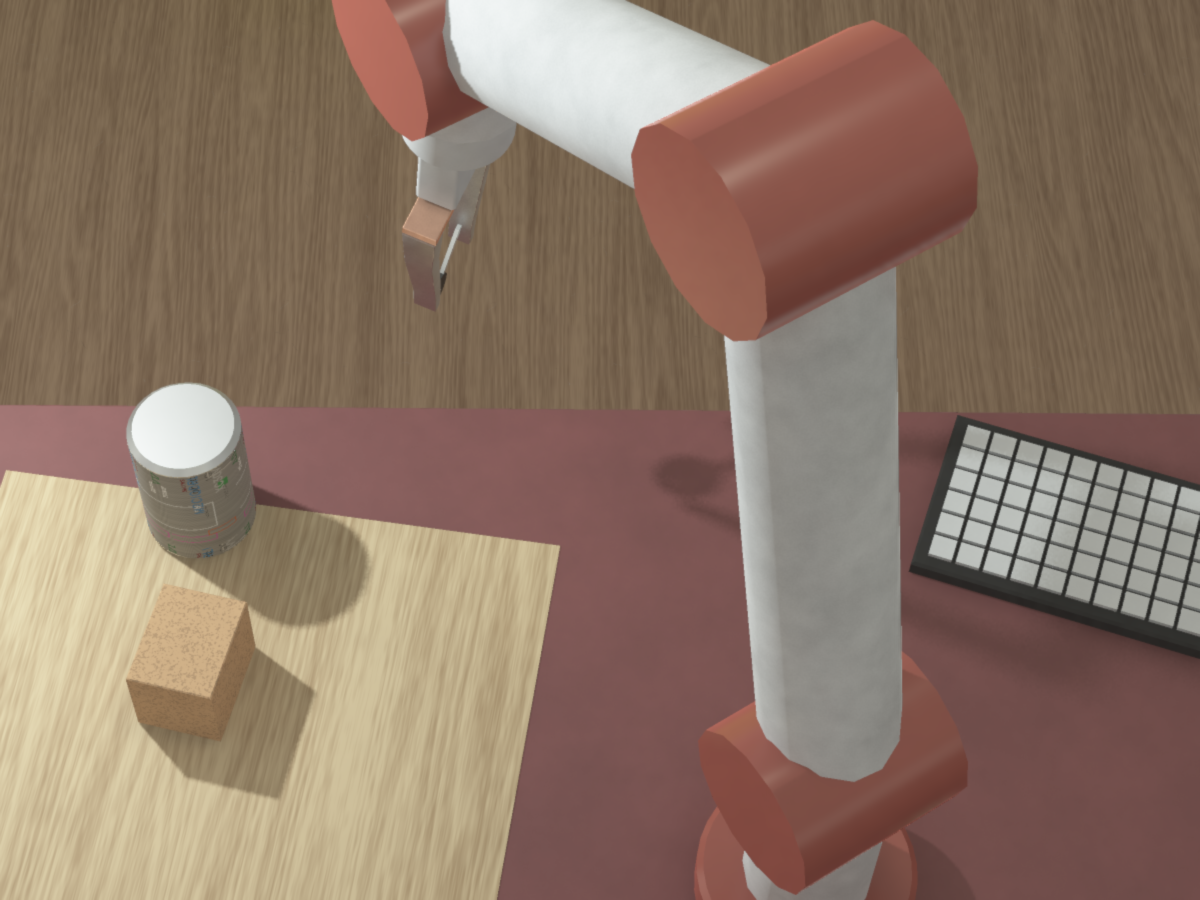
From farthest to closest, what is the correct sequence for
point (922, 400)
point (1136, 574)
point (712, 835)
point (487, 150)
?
point (922, 400) > point (1136, 574) > point (712, 835) > point (487, 150)

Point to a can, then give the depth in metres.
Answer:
(192, 469), 1.542 metres

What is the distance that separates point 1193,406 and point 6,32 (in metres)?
1.48

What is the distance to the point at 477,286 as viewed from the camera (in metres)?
2.74

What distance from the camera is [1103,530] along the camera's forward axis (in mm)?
1643

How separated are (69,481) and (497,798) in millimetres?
382

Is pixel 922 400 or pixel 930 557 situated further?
pixel 922 400

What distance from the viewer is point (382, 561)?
5.363 feet

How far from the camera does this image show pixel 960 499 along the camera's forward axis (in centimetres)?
165.4

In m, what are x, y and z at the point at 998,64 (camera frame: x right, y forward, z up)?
(0.487, 2.943, 0.471)

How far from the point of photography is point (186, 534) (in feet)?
5.25

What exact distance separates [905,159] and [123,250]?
1862 mm

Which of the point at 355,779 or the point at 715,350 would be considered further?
the point at 715,350

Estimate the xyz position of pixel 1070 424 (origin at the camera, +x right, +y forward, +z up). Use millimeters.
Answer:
(334, 1711, 18)

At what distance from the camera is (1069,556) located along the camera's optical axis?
1.63m

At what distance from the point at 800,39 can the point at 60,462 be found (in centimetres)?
151.6

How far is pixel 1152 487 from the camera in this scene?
5.463 ft

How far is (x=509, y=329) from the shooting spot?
2.71 meters
